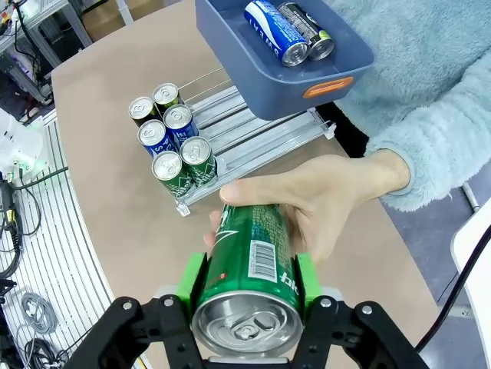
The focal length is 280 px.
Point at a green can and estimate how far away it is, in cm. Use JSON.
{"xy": [169, 171], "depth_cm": 43.9}
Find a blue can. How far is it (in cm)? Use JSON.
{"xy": [154, 137], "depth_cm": 45.5}
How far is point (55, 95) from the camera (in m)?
0.670
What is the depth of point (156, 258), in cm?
53.5
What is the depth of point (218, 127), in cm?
61.0
